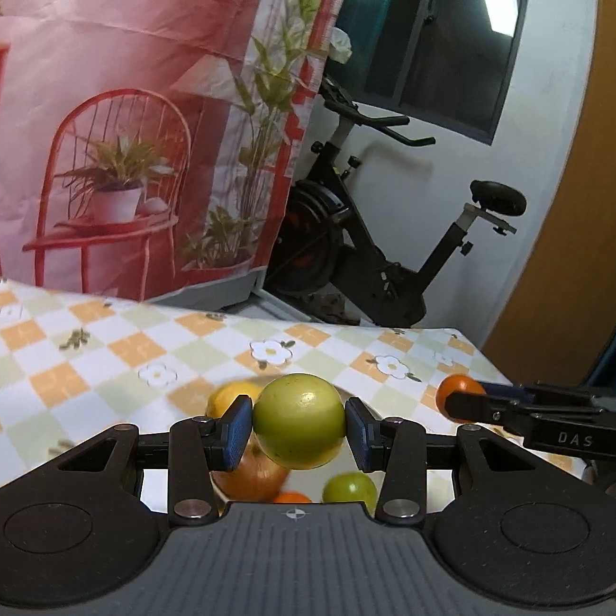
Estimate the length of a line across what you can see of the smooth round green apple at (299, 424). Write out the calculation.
Real size ≈ 4.2 cm
Edge pixels: (299, 373), (299, 470)
Size in pixels = 470 − 373 = 97 px
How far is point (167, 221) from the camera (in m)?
0.929
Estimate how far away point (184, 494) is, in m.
0.066
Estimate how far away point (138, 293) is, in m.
0.961
